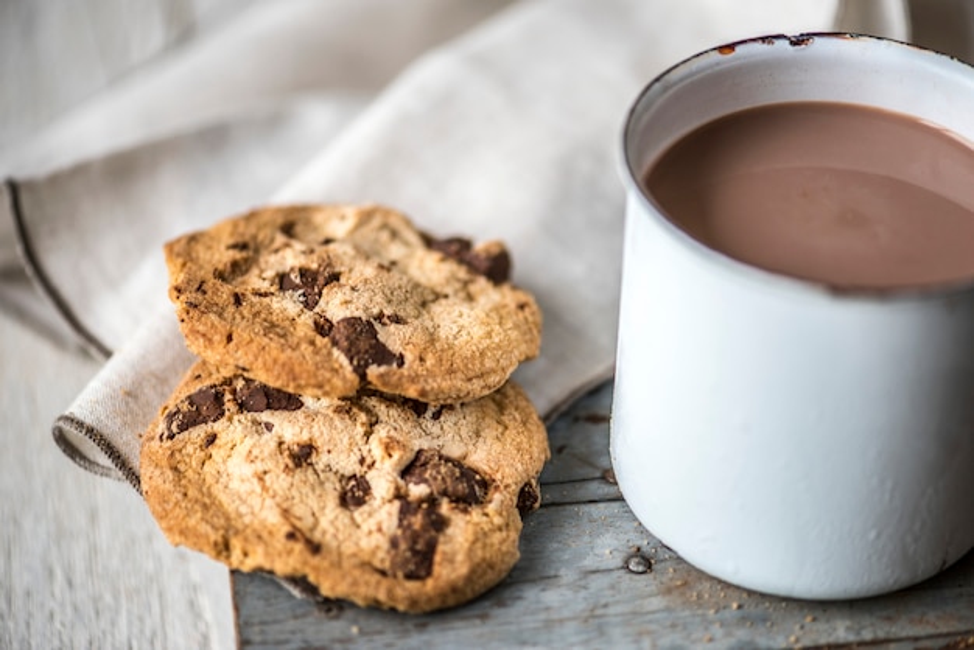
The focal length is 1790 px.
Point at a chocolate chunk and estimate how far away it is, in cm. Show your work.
Location: (447, 478)
Opposite edges: (409, 464), (486, 493)
Apparent size = sqrt((486 - 409)^2 + (493 - 464)^2) = 82 px
Real size: about 1.5 cm
Depth = focal length * real size / apparent size = 1790 * 1.5 / 82 = 32.7 cm
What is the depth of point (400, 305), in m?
0.350
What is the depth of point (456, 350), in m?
0.340
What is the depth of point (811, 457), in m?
0.299
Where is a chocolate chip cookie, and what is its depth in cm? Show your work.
Location: (346, 487)
Opposite edges: (143, 462), (536, 506)
Apparent size = sqrt((536 - 143)^2 + (506 - 462)^2) = 395 px
Real size: about 7.2 cm
Depth = focal length * real size / apparent size = 1790 * 7.2 / 395 = 32.6 cm
